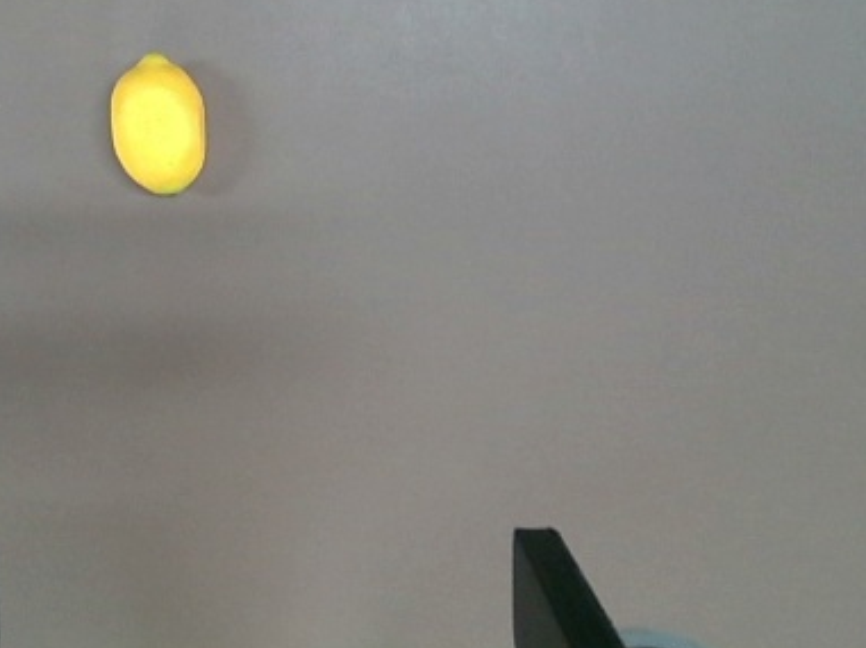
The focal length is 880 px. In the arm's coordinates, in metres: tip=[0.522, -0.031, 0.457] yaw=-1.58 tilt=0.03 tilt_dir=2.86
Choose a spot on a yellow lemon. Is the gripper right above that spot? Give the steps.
Yellow lemon: pixel (157, 108)
Going straight down, the gripper lands at: (296, 214)
Error right in the image ≈ -0.085 m
Error up in the image ≈ 0.076 m
Image right, in the arm's axes = (cos(yaw), sin(yaw)) = (cos(-1.58), sin(-1.58)) = (-0.009, -1.000)
Image up, in the arm's axes = (-sin(yaw), cos(yaw)) = (1.000, -0.009)
Move = error right · image right + error up · image up = -0.085 · (-0.009, -1.000) + 0.076 · (1.000, -0.009) = (0.077, 0.084) m
Goal = tip + move = (0.522, -0.031) + (0.077, 0.084) = (0.599, 0.053) m
Distance to move = √(0.077² + 0.084²) = 0.114 m
Lined up (within 0.02 m)? 0.114 ≥ 0.02, so no
